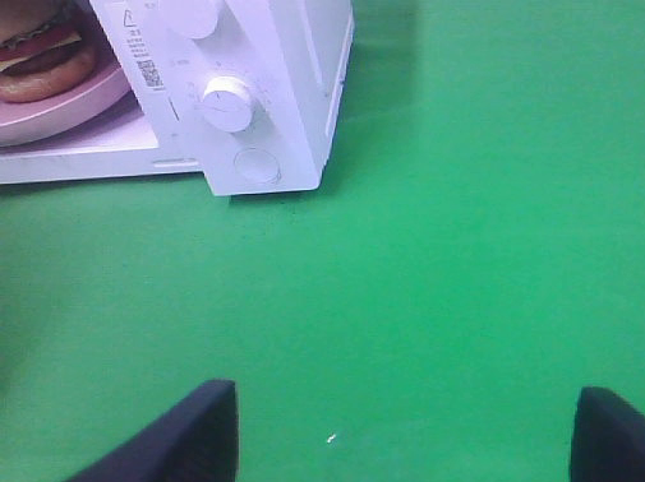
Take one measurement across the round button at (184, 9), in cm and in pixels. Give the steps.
Actual span ≈ 3.9 cm
Edge pixels: (159, 9), (221, 9)
Span in the image = 221 - 159 = 62 px
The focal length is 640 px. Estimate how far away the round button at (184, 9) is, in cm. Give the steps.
Distance = focal length · actual span / span in the image = 640 · 3.9 / 62 = 40.3 cm
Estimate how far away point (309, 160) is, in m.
0.508
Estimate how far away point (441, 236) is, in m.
0.501
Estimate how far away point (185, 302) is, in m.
0.483
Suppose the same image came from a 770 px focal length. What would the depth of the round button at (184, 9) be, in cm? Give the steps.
Distance = focal length · actual span / span in the image = 770 · 3.9 / 62 = 48.4 cm
